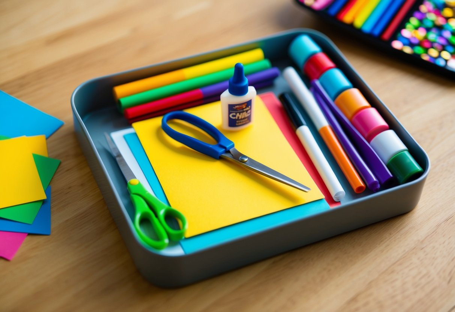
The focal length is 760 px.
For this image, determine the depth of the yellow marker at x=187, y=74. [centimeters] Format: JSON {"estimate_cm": 77.6}
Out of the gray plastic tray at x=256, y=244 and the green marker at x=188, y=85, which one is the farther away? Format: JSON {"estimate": "green marker"}
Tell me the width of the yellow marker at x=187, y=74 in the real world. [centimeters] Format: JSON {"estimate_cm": 1.1}
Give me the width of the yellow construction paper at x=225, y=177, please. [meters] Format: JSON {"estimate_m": 0.156}
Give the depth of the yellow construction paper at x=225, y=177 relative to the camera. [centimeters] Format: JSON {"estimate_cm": 69.4}
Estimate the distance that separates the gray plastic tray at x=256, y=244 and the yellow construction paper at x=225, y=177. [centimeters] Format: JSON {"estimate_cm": 8.4}
